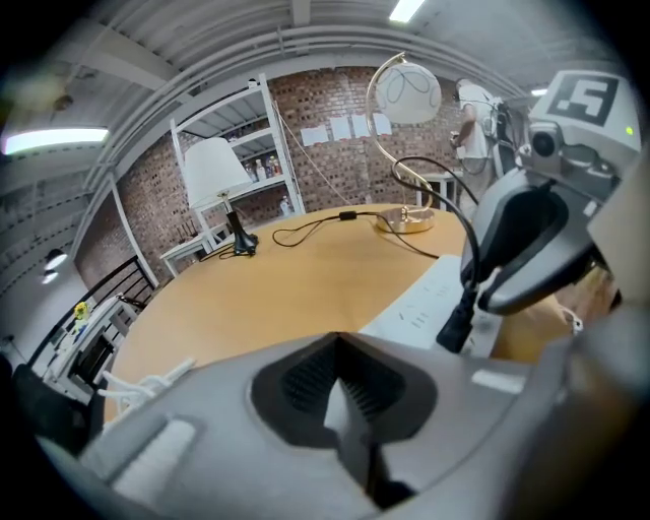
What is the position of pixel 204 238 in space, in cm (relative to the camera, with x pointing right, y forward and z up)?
(-122.6, 125.4, 19.4)

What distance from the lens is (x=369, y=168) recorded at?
167.1 cm

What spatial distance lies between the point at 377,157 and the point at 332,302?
201.2 centimetres

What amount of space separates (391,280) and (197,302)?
353 millimetres

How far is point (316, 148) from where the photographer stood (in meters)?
1.50

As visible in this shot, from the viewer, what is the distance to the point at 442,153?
64.54 inches

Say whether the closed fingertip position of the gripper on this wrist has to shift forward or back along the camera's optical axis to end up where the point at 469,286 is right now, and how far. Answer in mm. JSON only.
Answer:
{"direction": "back", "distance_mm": 41}

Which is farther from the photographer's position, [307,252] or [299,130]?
[299,130]

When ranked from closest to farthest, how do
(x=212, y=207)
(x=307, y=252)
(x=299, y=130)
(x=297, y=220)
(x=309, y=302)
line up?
1. (x=309, y=302)
2. (x=307, y=252)
3. (x=297, y=220)
4. (x=299, y=130)
5. (x=212, y=207)

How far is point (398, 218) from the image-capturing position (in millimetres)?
329

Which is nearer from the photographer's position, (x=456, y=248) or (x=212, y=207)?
(x=456, y=248)

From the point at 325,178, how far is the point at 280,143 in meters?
0.76

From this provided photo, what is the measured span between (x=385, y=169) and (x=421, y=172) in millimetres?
585

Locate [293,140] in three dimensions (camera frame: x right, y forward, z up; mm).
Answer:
(-399, 1423, 1301)

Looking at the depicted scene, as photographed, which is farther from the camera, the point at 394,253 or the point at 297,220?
the point at 297,220

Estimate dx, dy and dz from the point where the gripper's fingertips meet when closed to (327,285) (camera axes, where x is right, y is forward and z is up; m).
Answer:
(-0.010, 0.099, 0.014)

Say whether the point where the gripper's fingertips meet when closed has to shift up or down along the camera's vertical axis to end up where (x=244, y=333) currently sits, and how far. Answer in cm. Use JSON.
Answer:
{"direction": "down", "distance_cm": 3.9}

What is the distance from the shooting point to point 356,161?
1.62 meters

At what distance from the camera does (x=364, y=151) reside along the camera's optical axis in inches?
61.91

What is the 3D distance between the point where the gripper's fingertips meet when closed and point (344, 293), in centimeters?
8.1

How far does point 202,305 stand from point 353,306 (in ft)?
0.90

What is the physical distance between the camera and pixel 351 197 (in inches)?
71.42

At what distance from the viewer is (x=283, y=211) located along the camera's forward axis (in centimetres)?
143.9

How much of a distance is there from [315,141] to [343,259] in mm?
1776

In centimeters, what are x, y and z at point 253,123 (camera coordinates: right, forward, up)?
(-83.0, 124.6, 148.0)

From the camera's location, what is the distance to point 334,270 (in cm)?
23.9

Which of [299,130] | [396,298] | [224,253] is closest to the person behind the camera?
[396,298]
